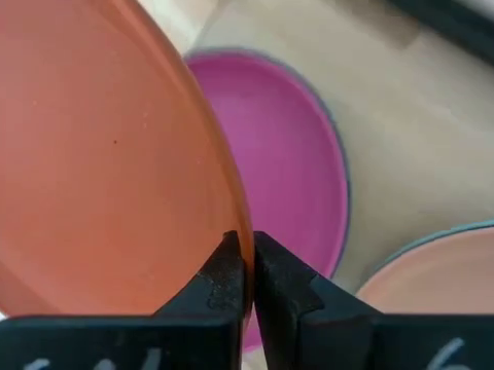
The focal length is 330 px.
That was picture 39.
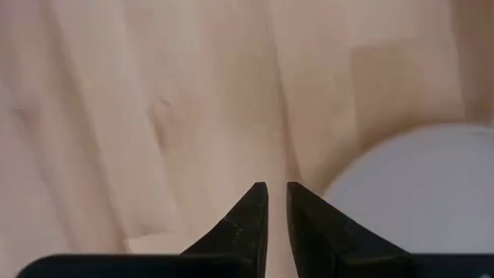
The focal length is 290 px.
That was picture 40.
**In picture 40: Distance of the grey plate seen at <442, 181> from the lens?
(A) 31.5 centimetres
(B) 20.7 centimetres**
(B)

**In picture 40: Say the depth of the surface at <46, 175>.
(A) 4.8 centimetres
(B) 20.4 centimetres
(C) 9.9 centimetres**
(B)

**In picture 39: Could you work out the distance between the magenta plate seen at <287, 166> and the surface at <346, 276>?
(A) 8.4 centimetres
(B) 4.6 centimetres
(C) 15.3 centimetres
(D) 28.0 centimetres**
(A)

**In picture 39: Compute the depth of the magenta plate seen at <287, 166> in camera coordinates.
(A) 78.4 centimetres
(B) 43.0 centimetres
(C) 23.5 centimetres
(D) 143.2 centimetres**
(C)

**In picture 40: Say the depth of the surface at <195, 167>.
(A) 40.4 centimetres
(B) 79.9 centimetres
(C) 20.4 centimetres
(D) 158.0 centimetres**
(C)

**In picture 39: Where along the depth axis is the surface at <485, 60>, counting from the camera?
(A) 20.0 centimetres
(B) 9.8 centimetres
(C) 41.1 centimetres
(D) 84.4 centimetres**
(A)

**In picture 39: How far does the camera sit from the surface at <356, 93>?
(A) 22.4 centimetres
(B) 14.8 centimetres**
(A)

